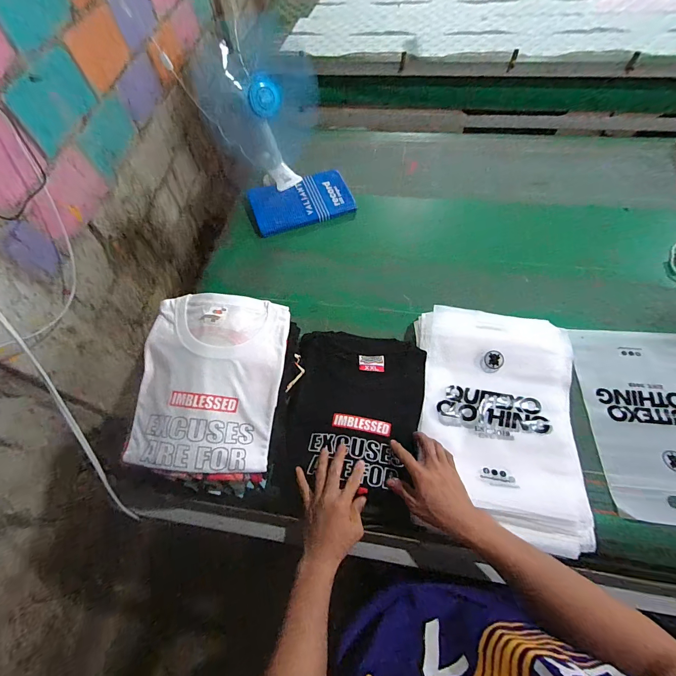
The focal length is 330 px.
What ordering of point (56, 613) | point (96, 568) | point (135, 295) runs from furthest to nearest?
point (135, 295), point (96, 568), point (56, 613)

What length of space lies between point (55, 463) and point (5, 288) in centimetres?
61.5

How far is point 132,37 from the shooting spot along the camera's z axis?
1.608 metres

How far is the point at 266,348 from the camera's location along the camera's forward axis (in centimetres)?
54.5

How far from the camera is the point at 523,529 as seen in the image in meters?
0.530

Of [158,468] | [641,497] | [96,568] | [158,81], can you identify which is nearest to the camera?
[158,468]

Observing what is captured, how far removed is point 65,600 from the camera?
3.829 ft

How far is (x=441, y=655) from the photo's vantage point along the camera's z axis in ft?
1.212

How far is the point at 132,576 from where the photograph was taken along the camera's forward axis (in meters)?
1.327

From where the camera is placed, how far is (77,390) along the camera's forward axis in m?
1.174

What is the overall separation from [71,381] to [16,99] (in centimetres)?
93.5

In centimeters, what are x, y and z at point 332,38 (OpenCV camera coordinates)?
(-3.1, -160.4, 176.9)

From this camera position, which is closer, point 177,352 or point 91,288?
point 177,352

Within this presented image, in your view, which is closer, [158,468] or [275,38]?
[158,468]

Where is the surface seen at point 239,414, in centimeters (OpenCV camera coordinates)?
(-15.6, 12.1, 52.4)

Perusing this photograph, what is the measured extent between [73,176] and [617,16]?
2.656 metres

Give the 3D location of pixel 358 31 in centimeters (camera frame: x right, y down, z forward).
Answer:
(11.3, -164.7, 177.2)

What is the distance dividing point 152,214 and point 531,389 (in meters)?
1.884

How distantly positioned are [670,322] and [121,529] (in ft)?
6.241

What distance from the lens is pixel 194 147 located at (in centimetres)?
215.3

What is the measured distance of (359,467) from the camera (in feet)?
1.813

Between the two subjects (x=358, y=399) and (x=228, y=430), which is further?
(x=358, y=399)

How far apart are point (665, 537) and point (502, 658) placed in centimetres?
42.0
